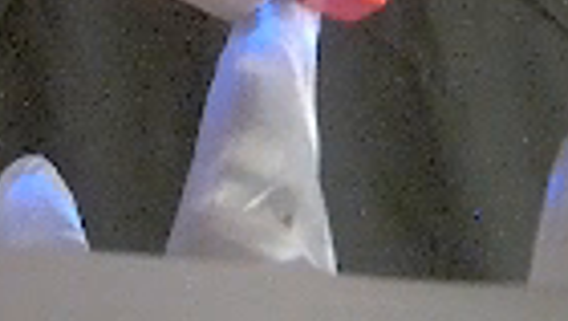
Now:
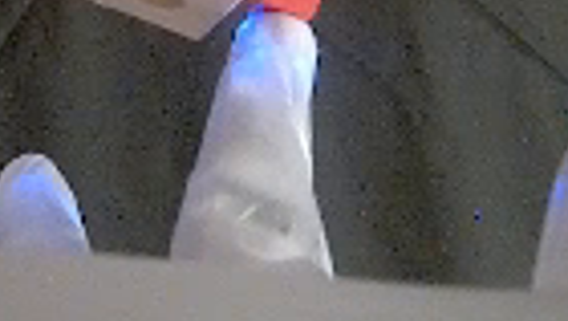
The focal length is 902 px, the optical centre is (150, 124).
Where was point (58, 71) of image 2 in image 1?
[60, 39]
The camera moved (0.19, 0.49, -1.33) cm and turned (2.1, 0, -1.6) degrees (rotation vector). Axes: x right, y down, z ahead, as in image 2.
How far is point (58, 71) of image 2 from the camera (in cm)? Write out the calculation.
In image 1: (60, 39)
Lens distortion: small, but non-square pixels can throw off triangulation
Depth by eye ≈ 67.8 cm
